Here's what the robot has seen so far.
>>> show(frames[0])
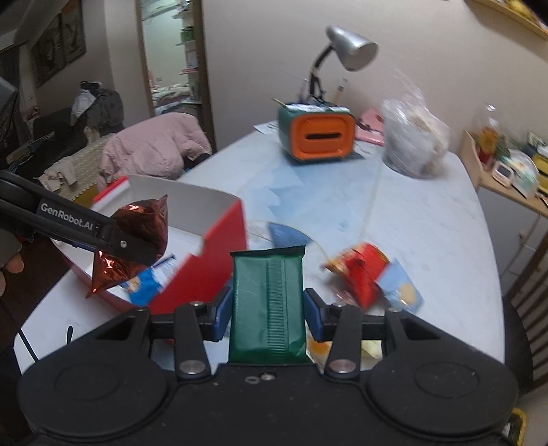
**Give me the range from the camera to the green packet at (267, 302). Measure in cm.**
13.2 centimetres.

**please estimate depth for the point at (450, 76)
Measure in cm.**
64.3 centimetres.

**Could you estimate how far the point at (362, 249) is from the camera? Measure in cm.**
34.4 centimetres.

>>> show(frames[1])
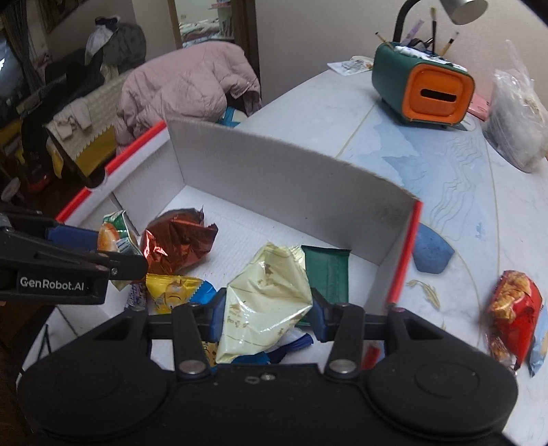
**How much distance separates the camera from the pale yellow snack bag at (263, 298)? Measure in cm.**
12.3 centimetres.

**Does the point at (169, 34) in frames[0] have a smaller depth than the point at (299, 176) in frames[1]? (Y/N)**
N.

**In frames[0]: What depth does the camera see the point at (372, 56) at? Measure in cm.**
62.2 centimetres.

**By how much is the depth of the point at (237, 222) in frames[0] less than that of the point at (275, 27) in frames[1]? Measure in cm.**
46.4 centimetres.

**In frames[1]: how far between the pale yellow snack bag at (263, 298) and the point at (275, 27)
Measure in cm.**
115.7 centimetres.

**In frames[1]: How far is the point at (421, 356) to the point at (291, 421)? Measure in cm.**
4.0 centimetres.

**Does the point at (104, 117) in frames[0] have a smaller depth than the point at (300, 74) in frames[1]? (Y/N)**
N.

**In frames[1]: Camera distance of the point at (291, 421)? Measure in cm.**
4.0 centimetres.

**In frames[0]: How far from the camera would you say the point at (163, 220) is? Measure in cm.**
19.7 centimetres.

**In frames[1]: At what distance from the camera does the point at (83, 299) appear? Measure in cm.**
9.7 centimetres.

